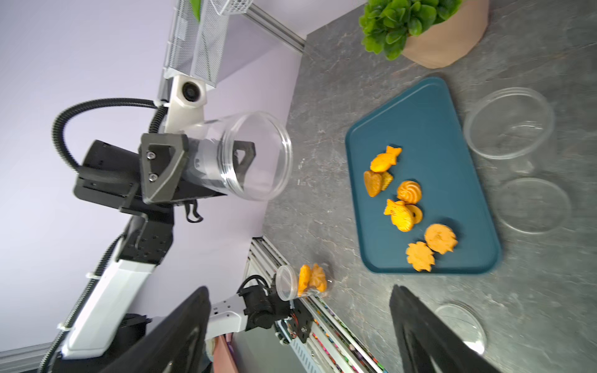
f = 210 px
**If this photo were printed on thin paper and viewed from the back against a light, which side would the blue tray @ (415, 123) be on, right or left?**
left

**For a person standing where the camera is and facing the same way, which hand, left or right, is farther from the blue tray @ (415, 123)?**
left

